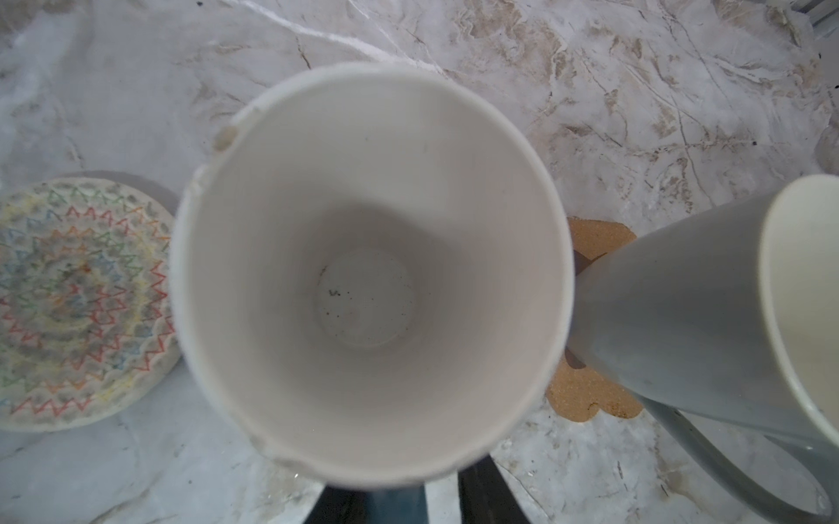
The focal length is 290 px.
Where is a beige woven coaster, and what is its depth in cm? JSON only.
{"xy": [77, 308], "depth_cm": 13.4}
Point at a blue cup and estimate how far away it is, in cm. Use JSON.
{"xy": [363, 271], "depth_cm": 16.3}
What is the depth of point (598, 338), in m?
0.147
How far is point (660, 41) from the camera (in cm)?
25.2
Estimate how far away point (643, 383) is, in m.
0.128
